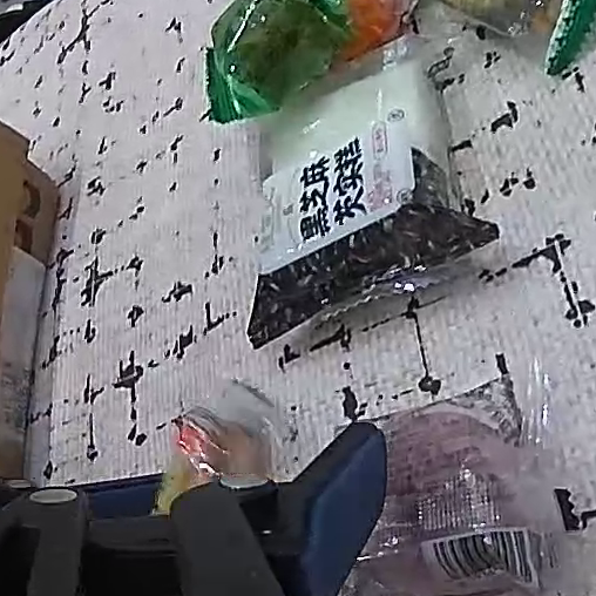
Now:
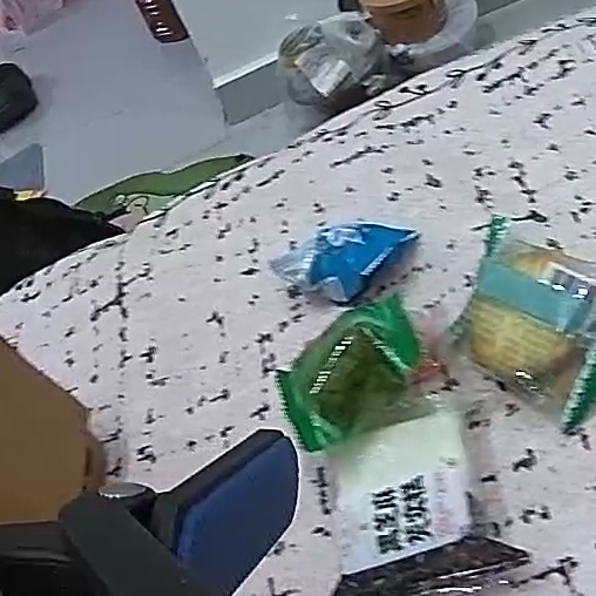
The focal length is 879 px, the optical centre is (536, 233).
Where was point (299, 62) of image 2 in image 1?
out of view
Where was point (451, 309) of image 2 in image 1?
out of view
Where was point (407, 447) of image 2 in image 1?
[351, 111]
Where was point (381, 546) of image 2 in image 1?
[306, 231]
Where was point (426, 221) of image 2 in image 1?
out of view
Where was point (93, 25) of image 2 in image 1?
out of view
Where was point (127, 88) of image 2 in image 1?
out of view
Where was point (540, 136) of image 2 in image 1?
out of view
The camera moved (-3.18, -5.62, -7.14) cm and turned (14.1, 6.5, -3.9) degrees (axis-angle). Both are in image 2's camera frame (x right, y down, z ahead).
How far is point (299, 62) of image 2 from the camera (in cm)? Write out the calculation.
Match in image 1: out of view, so can't triangulate
Estimated depth ≈ 125.6 cm
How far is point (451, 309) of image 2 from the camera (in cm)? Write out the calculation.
Match in image 1: out of view, so can't triangulate
Estimated depth ≈ 36.8 cm
